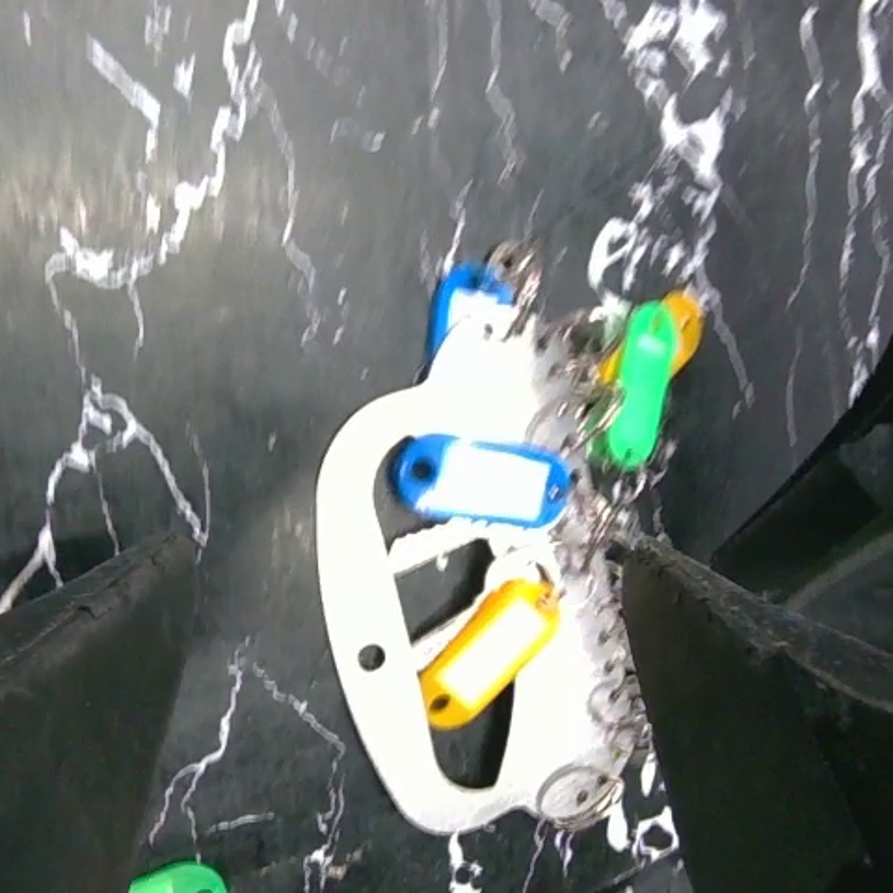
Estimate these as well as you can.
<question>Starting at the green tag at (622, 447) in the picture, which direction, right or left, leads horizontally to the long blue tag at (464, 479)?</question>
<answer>Left</answer>
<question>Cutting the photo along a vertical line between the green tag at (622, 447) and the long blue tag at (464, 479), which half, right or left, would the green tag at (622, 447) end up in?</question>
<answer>Right</answer>
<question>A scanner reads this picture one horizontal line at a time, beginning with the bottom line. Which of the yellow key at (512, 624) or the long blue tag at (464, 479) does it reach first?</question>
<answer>The yellow key</answer>
